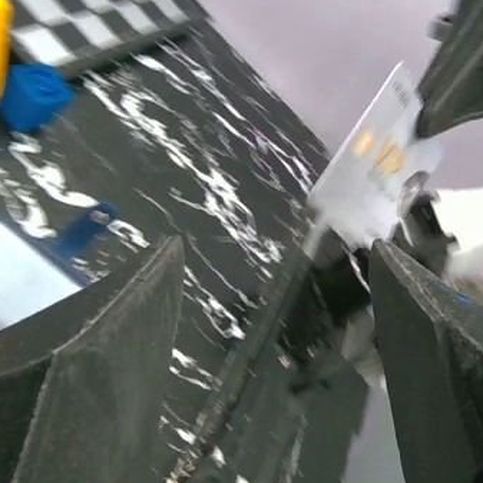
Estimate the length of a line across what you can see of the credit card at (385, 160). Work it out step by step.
Real span ≈ 5.7 cm
Edges: (336, 232), (422, 107)
Span in the image = √((422 - 336)² + (232 - 107)²) = 152 px
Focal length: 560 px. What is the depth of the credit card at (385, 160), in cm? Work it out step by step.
Depth = focal length × real span / span in the image = 560 × 5.7 / 152 = 21.0 cm
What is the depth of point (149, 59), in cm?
60.5
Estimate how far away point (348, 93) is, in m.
0.769
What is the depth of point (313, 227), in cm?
64.8
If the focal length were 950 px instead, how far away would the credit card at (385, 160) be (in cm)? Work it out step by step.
Depth = focal length × real span / span in the image = 950 × 5.7 / 152 = 35.6 cm
